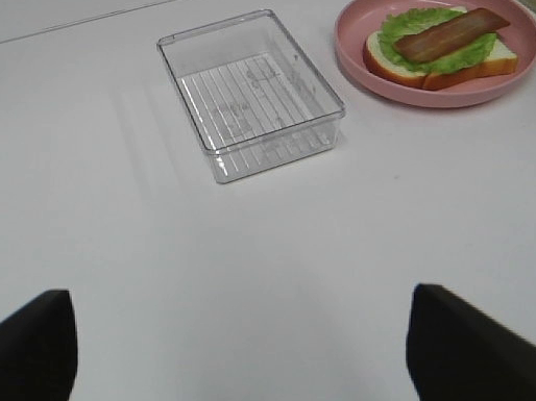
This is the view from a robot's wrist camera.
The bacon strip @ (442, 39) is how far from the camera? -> Around 540 millimetres.
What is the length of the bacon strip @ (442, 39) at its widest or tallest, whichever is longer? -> Around 117 millimetres.
